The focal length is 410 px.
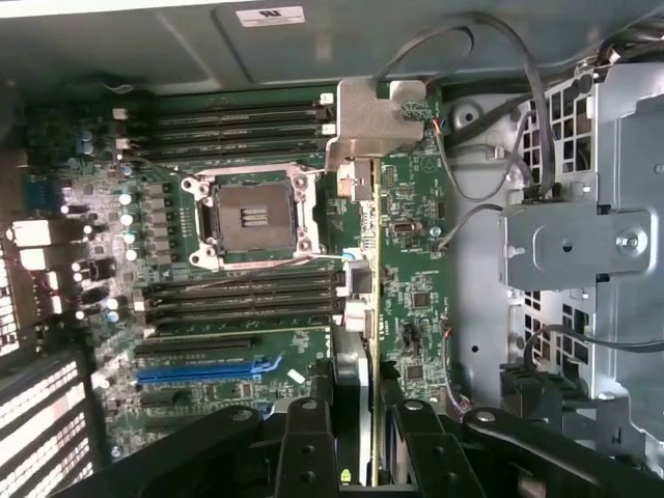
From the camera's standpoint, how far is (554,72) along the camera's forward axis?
293mm

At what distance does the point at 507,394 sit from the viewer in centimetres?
26.7

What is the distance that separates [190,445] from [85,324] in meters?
0.277

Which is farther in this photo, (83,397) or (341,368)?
(83,397)

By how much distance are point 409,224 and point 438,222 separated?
0.027m

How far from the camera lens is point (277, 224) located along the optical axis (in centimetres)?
30.3

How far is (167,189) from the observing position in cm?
30.1

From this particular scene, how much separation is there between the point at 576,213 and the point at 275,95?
0.688ft

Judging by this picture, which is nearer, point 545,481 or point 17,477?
point 545,481

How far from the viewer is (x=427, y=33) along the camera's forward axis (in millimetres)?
202

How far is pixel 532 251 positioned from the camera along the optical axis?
9.05 inches

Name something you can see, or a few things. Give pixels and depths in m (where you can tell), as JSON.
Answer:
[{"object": "green motherboard", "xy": [258, 352], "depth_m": 0.317}, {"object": "thin green-and-black gpu card", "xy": [365, 126]}]

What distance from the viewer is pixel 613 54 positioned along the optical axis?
0.813 ft

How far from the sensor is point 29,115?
29.3 cm

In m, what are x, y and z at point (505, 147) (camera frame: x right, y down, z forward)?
(0.137, -0.084, 0.319)

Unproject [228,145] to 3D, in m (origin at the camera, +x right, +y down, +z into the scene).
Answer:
(-0.074, -0.079, 0.297)

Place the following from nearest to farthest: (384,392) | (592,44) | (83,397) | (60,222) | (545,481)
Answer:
(545,481) → (384,392) → (592,44) → (60,222) → (83,397)

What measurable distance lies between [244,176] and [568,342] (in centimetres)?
25.0
